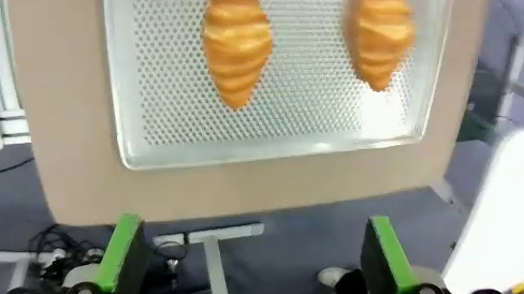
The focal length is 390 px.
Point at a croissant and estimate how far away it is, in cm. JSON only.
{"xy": [236, 35], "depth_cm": 36.5}
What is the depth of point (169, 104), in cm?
42.9
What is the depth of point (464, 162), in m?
1.888
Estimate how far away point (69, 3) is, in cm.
35.7
